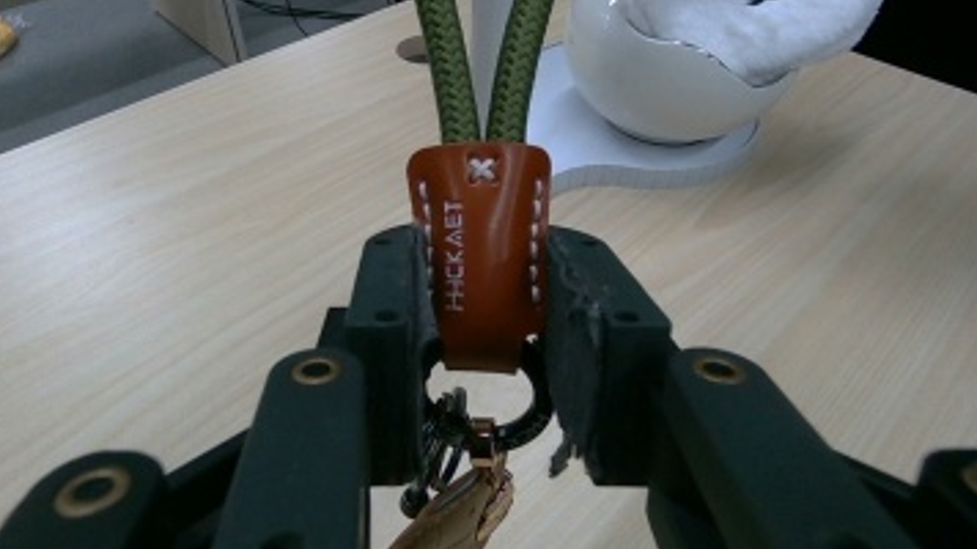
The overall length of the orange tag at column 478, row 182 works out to 3.6 centimetres.
